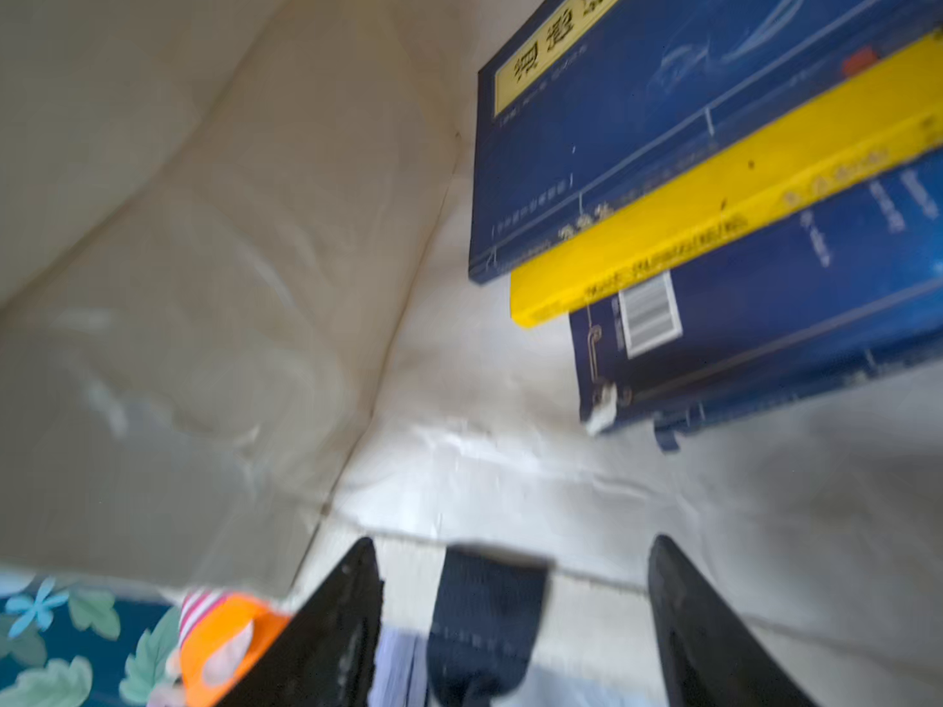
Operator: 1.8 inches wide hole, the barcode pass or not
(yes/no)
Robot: yes
